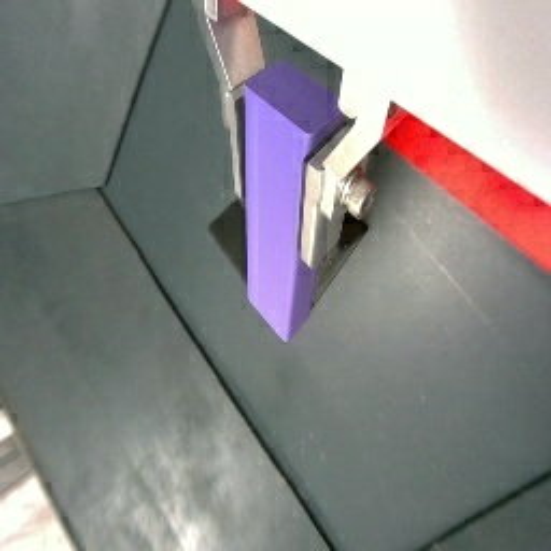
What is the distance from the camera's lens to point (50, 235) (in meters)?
0.451

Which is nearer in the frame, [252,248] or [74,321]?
[252,248]

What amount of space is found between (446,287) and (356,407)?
127 mm

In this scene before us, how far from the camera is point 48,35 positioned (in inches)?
14.44

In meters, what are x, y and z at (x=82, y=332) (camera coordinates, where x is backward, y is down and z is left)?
(-0.421, 0.054, 0.235)

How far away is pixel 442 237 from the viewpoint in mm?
281

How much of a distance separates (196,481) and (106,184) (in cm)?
32.3

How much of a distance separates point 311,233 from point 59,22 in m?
0.392

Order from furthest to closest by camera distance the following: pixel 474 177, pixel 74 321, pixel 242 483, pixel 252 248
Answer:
pixel 74 321 → pixel 242 483 → pixel 474 177 → pixel 252 248

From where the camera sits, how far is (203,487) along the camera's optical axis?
38.4 centimetres

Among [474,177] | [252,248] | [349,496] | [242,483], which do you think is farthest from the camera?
[242,483]

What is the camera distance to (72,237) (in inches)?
17.81

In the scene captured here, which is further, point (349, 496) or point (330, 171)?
point (349, 496)

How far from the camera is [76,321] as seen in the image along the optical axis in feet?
1.391

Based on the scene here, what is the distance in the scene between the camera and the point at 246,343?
0.398m

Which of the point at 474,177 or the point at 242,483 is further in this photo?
the point at 242,483

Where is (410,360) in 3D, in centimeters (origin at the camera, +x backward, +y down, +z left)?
(-31.0, 5.9, -13.1)

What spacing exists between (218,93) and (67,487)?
37.0cm

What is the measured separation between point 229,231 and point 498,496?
0.308 meters

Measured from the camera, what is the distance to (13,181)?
44.8cm

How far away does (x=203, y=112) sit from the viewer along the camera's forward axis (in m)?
0.373

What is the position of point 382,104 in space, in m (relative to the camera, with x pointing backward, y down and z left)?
(-0.088, -0.034, -0.030)

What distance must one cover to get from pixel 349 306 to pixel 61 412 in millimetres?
347
